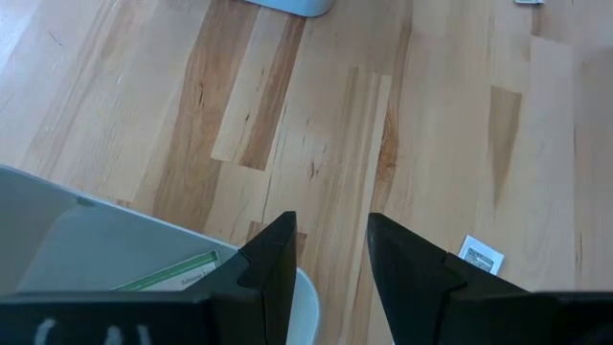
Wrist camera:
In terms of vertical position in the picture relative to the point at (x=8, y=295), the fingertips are further up.
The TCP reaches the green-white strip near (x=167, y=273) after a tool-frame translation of 0.109 m to the left, 0.083 m down and 0.082 m forward.
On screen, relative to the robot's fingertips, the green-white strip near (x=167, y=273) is lower.
